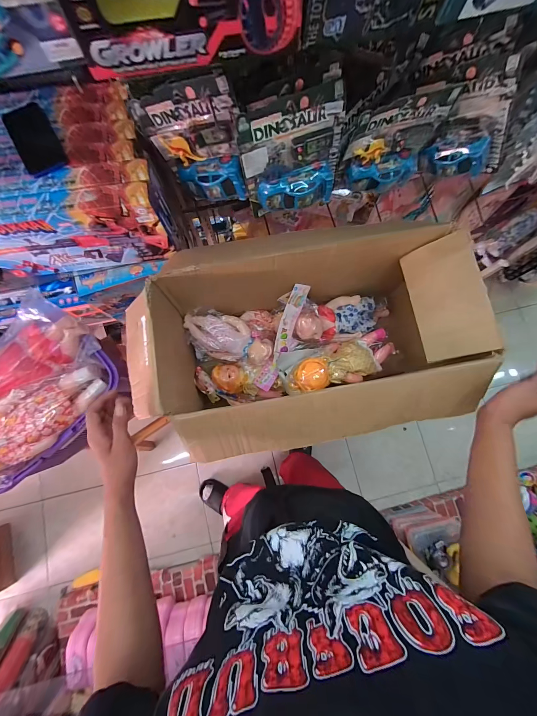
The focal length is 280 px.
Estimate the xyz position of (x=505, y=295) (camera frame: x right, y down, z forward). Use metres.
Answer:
(1.351, -0.358, 1.590)

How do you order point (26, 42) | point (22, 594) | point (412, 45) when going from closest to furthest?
point (26, 42), point (412, 45), point (22, 594)

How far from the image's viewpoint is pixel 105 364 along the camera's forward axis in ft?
2.15

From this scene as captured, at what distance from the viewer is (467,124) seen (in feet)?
1.89

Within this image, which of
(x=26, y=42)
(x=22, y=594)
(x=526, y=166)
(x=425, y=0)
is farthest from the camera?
(x=22, y=594)

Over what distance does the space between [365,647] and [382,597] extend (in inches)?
1.98

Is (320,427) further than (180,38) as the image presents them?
Yes

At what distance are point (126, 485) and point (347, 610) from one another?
345mm

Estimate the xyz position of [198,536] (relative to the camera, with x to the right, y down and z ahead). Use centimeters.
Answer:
(-33.7, 85.6, 133.7)

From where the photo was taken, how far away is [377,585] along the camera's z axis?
290mm

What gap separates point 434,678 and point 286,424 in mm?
370

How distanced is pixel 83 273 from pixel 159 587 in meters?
1.34

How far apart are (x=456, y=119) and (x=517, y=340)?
1.62 m

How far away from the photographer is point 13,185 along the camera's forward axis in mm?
526

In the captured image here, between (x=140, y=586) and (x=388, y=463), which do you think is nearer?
(x=140, y=586)

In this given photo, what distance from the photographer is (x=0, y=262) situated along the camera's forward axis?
2.033ft

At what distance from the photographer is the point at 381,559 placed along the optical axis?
31.5 centimetres

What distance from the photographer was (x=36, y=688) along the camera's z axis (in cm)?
107.1

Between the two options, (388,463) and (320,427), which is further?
(388,463)

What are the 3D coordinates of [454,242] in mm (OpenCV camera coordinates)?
(357, -221, 535)

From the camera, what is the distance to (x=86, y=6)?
27.4cm

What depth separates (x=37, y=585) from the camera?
1298mm

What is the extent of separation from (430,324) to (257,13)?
55.2 centimetres
